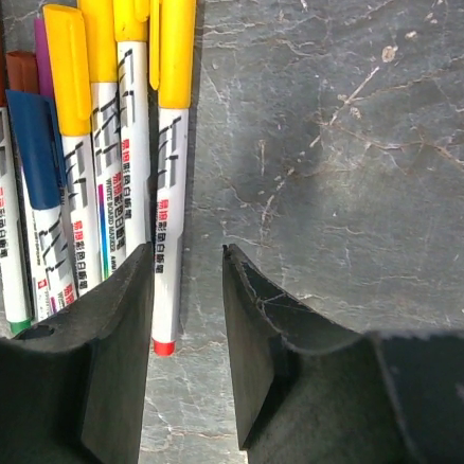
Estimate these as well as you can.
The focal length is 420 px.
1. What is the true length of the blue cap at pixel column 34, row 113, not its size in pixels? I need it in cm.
4.0
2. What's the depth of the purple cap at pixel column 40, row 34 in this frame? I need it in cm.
14.0
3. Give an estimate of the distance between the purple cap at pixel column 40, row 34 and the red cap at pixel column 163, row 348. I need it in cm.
12.7
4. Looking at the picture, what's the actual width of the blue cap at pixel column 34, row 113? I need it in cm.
1.3
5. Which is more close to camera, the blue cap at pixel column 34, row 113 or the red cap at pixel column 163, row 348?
blue cap
